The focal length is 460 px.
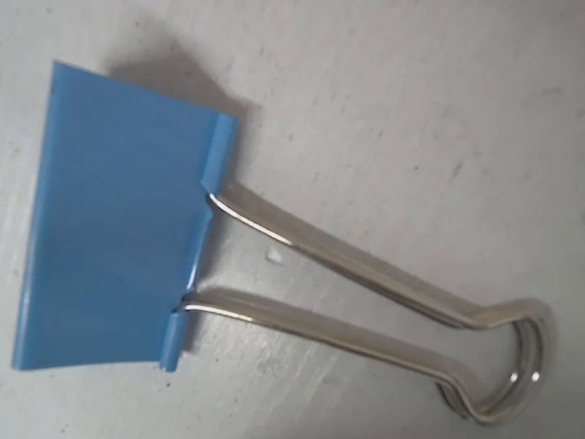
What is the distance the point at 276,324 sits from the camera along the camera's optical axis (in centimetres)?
9.0

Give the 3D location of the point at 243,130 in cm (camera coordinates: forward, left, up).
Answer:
(8.8, 1.0, 1.5)

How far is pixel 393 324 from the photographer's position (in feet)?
0.295

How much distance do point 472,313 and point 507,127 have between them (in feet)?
0.098

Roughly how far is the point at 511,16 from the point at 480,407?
0.062m

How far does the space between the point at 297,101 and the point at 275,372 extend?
0.049 metres

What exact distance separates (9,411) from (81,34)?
0.085 meters

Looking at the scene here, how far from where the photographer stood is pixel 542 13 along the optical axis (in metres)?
0.083

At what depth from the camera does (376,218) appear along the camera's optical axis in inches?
3.46

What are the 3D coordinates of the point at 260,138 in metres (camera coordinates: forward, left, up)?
(0.088, 0.007, 0.014)

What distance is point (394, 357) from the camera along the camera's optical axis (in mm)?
90

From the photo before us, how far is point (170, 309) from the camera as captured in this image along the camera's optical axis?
91 millimetres

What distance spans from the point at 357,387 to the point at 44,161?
7.0 centimetres

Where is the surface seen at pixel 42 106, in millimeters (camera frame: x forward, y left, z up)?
(91, 53, 22)

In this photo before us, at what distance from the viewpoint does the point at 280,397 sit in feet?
0.307

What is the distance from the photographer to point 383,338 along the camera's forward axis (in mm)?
90

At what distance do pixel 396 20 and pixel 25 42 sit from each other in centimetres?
7.2

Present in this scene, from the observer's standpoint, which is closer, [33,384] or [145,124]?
[145,124]

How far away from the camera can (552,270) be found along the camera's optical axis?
87 millimetres
